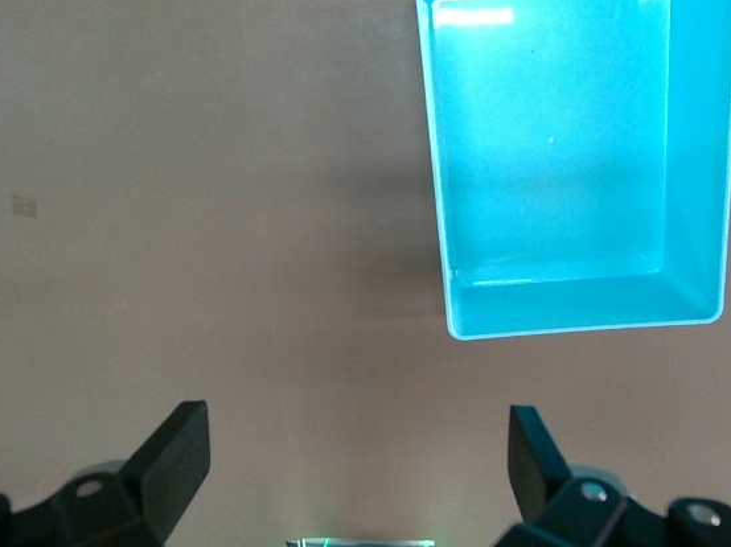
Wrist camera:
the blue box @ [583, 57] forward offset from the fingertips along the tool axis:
34 cm
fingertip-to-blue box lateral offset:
19 cm right
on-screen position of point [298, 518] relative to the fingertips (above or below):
below
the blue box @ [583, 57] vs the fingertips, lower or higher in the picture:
higher
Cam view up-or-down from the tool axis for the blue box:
up
